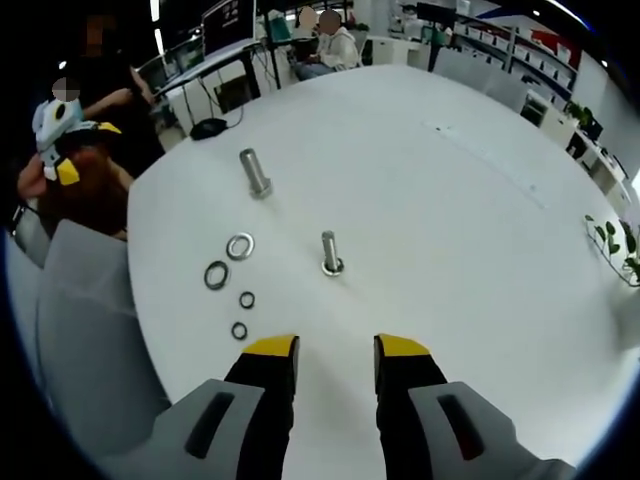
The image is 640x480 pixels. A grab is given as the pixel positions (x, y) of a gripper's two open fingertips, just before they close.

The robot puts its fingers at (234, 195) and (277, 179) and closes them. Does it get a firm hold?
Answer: No

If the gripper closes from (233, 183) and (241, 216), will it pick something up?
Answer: No

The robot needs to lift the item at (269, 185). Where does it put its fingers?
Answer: [[237, 170], [272, 175]]

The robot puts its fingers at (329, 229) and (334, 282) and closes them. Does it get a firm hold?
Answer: Yes

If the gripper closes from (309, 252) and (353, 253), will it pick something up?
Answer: Yes

